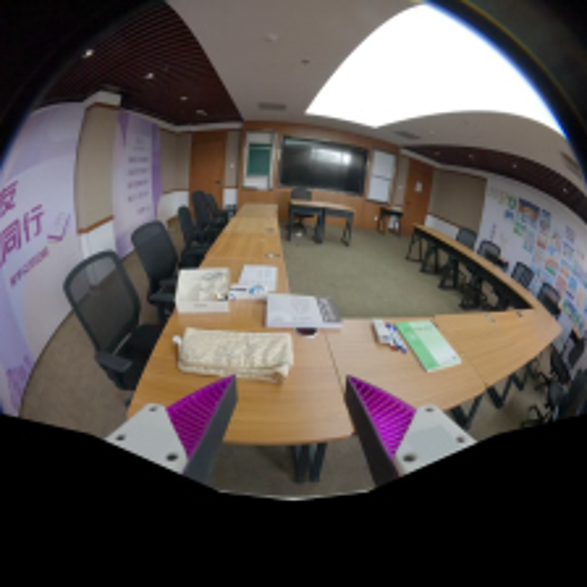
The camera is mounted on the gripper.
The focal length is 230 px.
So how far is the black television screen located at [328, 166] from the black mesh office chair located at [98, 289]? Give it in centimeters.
573.6
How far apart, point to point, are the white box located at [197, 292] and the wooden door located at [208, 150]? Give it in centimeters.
555.6
